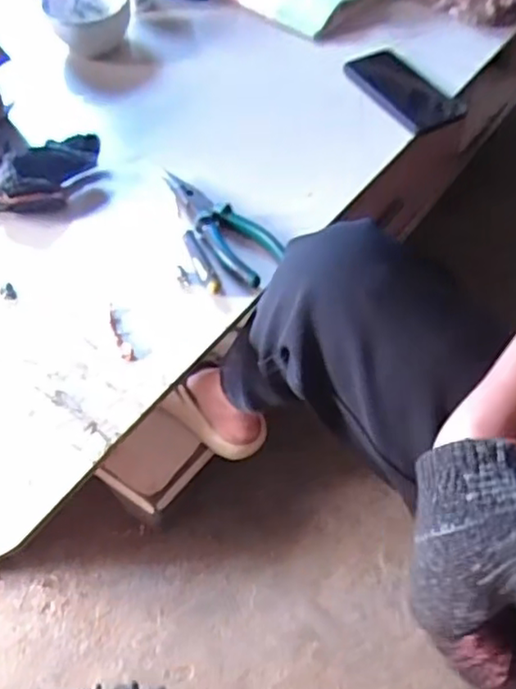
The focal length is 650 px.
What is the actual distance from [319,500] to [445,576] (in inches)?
26.87

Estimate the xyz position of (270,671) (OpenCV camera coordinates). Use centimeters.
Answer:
(1.7, 43.1, 82.8)

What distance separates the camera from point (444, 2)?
955 millimetres

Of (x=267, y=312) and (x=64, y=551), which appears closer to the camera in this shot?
(x=267, y=312)

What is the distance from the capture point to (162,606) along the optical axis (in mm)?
869

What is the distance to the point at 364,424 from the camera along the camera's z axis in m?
0.48

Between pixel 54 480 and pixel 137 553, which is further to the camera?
pixel 137 553

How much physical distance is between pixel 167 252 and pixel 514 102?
1.10m

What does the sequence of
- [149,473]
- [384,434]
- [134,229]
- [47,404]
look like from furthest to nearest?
[149,473]
[134,229]
[47,404]
[384,434]

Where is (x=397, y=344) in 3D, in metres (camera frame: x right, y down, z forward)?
(0.102, 0.001, 0.482)

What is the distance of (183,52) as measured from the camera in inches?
36.03

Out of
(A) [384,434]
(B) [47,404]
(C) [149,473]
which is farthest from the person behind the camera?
(C) [149,473]

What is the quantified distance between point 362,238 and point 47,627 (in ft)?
2.26

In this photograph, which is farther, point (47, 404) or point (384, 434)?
point (47, 404)

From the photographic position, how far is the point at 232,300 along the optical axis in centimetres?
63.0

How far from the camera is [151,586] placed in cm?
88.7

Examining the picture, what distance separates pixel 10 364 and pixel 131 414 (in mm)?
123

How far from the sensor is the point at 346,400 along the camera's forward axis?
0.49m

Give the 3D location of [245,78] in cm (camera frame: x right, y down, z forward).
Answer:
(-1.7, -34.6, 89.3)

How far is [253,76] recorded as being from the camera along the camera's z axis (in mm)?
890

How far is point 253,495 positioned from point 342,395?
0.54 metres

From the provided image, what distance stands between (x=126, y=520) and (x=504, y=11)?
887mm

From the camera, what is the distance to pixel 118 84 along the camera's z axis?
89.4 centimetres
